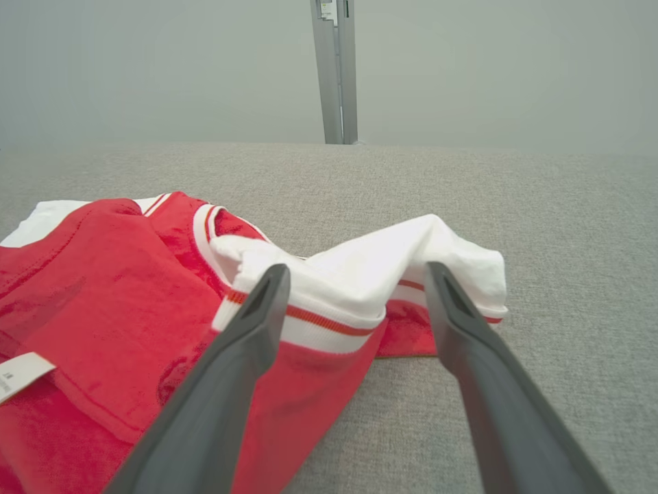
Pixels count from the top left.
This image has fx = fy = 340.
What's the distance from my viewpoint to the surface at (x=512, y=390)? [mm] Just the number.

63

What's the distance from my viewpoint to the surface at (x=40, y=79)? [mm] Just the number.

786

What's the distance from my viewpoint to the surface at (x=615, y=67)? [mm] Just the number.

536

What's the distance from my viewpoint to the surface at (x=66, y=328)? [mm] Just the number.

192

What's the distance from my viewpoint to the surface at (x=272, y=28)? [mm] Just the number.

617

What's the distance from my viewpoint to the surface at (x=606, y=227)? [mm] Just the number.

246

